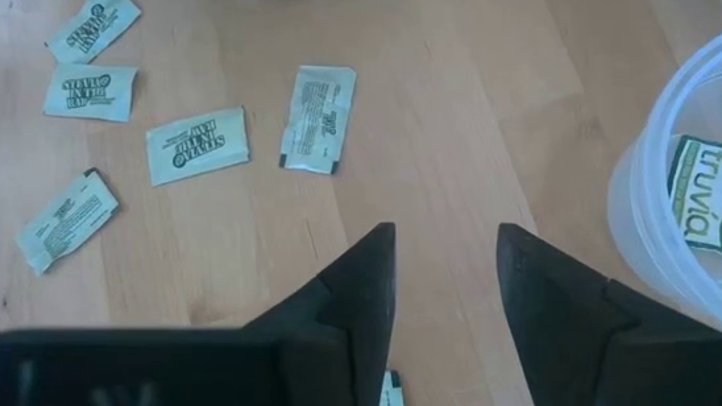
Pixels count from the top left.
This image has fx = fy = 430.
Along the gripper's forward direction, how far do the fingertips have left to the green Truvia sachet located at (720,178)? 8.7 centimetres.
how far sideways is the white sachet located at (195,145) from the tool tip Left by 12.9 centimetres.
What's the distance to the white sachet located at (195,145) from the camera position? 24.8 centimetres.
